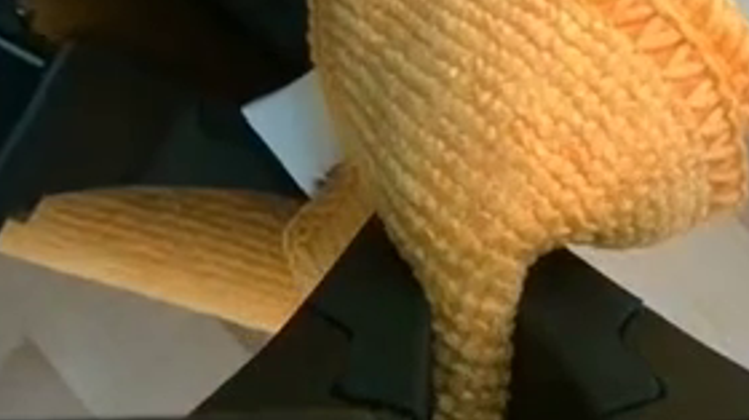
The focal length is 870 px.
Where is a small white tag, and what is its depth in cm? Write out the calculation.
Location: (290, 113)
Edge pixels: (278, 92), (321, 178)
Apparent size = sqrt((321 - 278)**2 + (178 - 92)**2) = 96 px
Real size ~ 1.4 cm
Depth = focal length * real size / apparent size = 870 * 1.4 / 96 = 12.7 cm
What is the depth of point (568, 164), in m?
0.08
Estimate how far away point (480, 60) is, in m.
0.08
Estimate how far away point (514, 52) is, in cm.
8.4
